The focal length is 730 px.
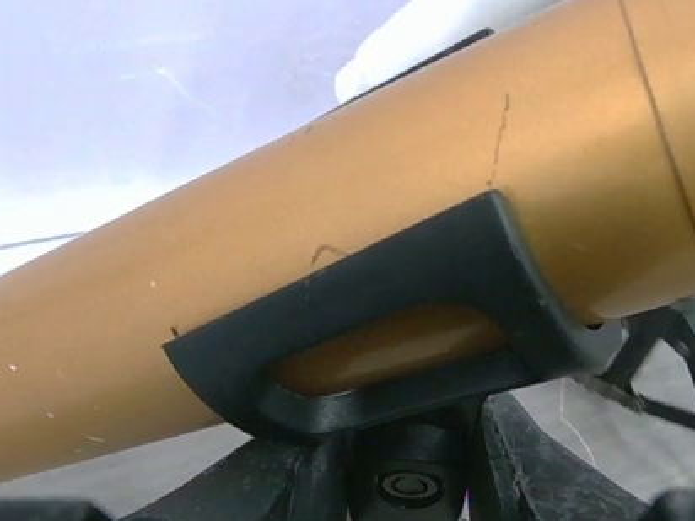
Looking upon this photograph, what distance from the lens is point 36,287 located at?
0.102 m

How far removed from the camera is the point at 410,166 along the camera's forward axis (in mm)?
73

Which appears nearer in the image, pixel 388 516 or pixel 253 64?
pixel 388 516

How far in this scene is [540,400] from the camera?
1.177 ft

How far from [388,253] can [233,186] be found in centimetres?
2.5

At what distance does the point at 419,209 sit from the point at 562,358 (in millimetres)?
21

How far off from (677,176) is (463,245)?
2.0cm

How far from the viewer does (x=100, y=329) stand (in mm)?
93

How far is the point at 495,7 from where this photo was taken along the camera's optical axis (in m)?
0.245

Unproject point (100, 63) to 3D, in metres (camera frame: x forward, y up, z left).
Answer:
(0.367, 0.094, 0.117)

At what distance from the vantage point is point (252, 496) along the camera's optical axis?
0.084 meters

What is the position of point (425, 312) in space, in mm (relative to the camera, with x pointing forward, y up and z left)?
(76, -6, -8)

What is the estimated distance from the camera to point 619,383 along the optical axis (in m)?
0.338

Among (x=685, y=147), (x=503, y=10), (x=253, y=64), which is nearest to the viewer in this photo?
(x=685, y=147)

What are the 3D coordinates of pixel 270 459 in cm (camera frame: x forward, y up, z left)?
(9.6, -2.6, 1.0)

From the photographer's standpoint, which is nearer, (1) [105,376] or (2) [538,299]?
(2) [538,299]

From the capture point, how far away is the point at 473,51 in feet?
0.255

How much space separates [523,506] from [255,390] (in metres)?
0.033

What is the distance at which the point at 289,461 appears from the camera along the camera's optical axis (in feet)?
0.312

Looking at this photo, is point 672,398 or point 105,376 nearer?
point 105,376

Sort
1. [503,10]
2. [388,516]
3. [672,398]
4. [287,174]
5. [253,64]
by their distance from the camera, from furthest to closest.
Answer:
[253,64], [672,398], [503,10], [388,516], [287,174]

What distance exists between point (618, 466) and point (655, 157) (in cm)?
31.4
